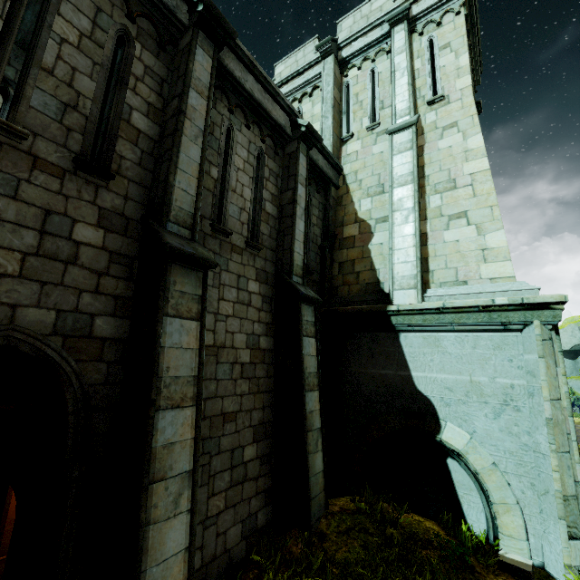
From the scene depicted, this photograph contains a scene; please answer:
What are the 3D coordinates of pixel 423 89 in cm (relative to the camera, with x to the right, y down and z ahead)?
(420, -630, 910)

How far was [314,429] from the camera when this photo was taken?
19.7 feet

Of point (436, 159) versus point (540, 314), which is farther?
point (436, 159)

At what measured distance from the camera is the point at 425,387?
22.4ft

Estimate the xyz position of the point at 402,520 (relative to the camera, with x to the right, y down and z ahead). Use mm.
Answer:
(2163, 4421, 5559)

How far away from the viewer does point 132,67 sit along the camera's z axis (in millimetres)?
4605

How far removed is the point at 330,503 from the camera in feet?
20.5

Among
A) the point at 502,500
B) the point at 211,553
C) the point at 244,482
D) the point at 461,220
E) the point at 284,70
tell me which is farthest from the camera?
the point at 284,70

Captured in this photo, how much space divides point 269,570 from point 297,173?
7862 millimetres

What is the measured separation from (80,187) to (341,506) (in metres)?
7.49

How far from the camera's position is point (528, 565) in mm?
4938

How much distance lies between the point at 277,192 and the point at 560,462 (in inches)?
313

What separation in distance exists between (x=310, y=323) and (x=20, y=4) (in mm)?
6471

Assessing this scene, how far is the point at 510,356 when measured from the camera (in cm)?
602

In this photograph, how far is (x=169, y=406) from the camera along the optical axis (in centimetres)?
358

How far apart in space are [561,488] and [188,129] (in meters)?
8.87

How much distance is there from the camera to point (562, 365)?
5.60m

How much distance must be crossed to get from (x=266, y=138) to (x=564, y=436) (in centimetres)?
881

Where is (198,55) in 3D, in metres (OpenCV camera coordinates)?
(-1.61, -4.14, 5.13)

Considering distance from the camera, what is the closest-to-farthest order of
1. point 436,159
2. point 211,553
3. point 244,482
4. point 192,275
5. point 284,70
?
1. point 192,275
2. point 211,553
3. point 244,482
4. point 436,159
5. point 284,70

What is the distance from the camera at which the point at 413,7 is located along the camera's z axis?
9.66 metres

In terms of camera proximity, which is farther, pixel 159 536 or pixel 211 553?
pixel 211 553

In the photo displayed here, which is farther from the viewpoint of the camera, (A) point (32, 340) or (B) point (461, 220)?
(B) point (461, 220)
